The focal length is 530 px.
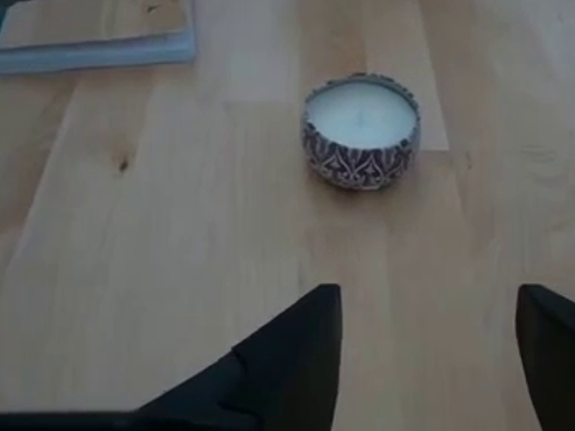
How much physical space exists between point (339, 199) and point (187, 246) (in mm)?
79

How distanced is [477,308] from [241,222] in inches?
4.83

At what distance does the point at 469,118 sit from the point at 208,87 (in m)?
0.16

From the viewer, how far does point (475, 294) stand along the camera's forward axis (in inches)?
9.58

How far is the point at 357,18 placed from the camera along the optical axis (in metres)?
0.38

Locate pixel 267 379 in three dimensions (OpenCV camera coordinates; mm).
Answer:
(-2, 20, 67)

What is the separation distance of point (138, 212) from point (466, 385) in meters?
0.18

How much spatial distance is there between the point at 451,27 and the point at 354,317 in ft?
0.79

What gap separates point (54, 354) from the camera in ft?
0.78

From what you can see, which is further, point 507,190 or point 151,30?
point 151,30

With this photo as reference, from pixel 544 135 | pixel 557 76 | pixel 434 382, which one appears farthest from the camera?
pixel 557 76

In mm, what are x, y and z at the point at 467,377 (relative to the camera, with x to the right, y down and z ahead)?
(78, 70, 220)

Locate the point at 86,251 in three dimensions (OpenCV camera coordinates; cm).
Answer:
(-9.2, 1.7, 26.6)

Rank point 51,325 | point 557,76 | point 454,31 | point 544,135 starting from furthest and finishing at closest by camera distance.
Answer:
1. point 454,31
2. point 557,76
3. point 544,135
4. point 51,325

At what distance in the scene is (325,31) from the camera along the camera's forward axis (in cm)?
36.6

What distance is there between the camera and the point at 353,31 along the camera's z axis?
0.37 m

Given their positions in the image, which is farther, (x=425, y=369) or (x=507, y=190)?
(x=507, y=190)

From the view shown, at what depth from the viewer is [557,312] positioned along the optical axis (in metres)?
0.08

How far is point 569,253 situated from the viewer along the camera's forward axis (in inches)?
10.01

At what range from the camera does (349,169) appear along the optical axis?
26.3 cm

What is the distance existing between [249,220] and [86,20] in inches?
7.28

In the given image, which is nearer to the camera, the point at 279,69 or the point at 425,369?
the point at 425,369

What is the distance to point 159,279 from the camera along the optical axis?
25.6cm
